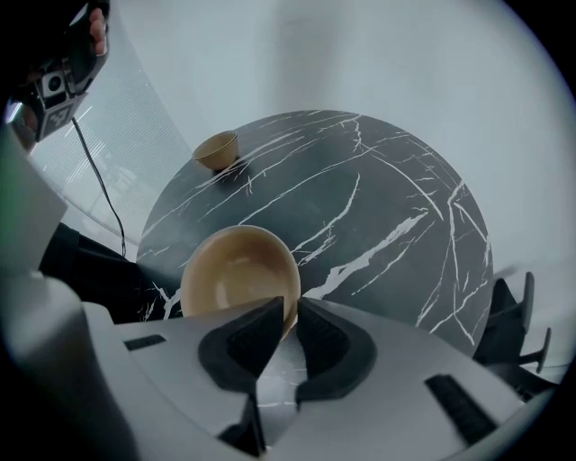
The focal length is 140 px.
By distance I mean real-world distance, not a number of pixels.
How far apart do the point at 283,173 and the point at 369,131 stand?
288 mm

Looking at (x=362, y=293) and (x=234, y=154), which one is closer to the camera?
(x=362, y=293)

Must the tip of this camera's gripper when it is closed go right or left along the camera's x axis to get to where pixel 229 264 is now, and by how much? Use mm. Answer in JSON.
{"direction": "left", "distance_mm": 61}

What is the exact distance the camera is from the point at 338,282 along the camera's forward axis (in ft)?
0.466

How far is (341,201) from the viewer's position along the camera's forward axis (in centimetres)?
19.4

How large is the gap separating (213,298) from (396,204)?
11.03 inches

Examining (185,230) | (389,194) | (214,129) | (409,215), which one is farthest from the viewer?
(214,129)

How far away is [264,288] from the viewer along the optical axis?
0.139m

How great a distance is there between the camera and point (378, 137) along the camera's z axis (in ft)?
0.898

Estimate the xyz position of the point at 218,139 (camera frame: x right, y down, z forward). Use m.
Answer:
(-0.188, -0.240, 0.295)

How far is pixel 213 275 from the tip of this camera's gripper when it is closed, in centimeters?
8.5

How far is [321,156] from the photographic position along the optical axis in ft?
0.836

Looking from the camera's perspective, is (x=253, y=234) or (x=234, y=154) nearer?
(x=253, y=234)

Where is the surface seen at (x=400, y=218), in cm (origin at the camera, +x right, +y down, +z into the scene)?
(15.9, -1.7, 16.4)

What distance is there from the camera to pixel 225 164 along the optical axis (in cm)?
28.1

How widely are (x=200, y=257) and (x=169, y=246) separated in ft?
0.502

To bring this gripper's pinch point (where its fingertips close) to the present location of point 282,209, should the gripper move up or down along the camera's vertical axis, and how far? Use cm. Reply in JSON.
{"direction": "up", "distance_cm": 8.4}

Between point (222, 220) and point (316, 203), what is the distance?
0.505ft

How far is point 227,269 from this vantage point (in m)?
0.143

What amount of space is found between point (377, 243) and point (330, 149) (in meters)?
0.221

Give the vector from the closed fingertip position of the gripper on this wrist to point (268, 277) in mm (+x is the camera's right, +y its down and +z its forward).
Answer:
(-16, -2, 34)

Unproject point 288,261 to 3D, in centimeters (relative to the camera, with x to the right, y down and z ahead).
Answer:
(-0.1, 2.9, 12.4)

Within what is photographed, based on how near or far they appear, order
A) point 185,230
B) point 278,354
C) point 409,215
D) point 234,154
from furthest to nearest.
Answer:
point 234,154 → point 185,230 → point 409,215 → point 278,354

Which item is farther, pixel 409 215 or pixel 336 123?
pixel 336 123

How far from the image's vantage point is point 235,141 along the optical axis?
0.265m

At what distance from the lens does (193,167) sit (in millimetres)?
335

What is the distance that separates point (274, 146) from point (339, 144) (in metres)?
0.155
